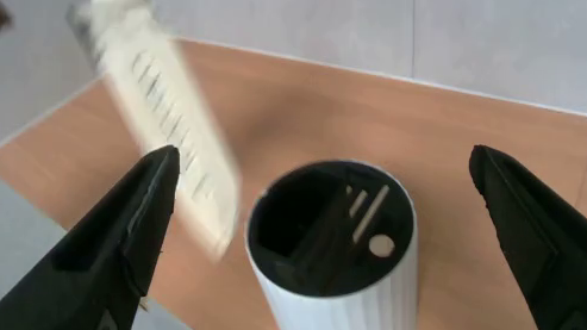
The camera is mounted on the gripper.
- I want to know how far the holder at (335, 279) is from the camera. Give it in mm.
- approx. 305 mm
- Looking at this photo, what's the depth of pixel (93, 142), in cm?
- approx. 90.6 cm
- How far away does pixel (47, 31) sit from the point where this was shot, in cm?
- approx. 94.7 cm
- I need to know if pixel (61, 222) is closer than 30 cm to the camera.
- no
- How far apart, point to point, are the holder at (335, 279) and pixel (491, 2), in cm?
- approx. 54.3 cm
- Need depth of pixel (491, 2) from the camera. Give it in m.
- approx. 0.612 m
